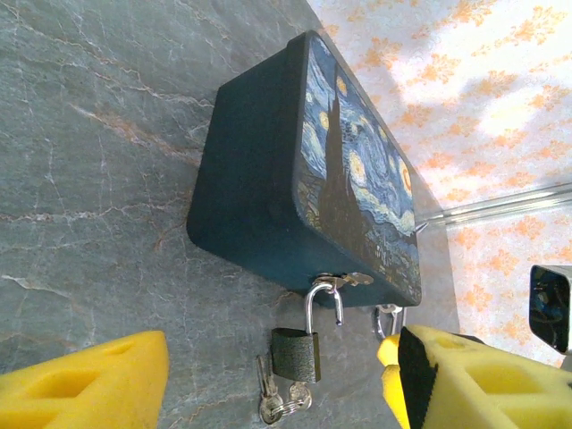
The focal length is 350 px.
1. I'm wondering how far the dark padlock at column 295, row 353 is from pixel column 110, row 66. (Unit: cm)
18.8 centimeters
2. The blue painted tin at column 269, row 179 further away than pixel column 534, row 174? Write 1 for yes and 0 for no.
0
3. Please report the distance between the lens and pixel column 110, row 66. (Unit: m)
0.177 meters
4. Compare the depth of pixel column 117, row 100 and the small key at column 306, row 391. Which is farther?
the small key at column 306, row 391
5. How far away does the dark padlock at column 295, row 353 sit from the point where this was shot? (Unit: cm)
21.1 centimeters
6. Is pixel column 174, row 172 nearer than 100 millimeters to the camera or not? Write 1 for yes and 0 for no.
0
